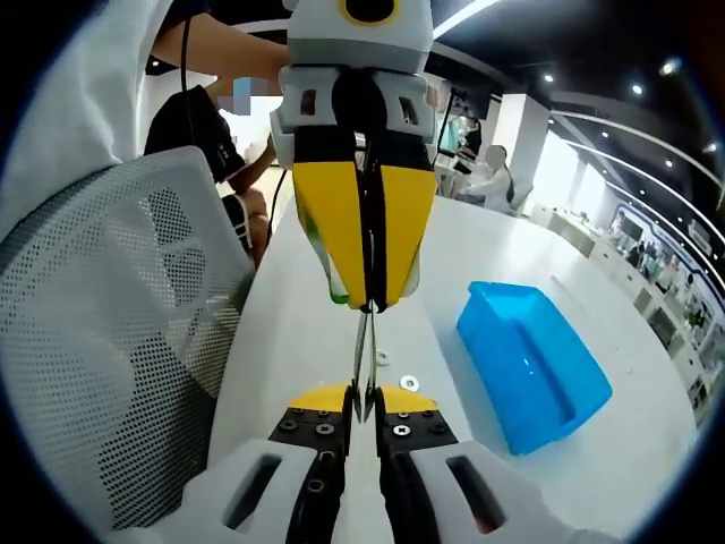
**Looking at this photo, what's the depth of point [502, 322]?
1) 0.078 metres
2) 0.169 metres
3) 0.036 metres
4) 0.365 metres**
2) 0.169 metres

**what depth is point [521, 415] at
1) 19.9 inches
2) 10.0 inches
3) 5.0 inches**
3) 5.0 inches

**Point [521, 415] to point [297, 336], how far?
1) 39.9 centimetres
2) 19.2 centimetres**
2) 19.2 centimetres

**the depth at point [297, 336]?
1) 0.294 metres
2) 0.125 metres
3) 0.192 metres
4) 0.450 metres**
3) 0.192 metres

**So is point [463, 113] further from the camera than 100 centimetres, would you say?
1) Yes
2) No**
1) Yes

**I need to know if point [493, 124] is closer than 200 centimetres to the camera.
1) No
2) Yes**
1) No

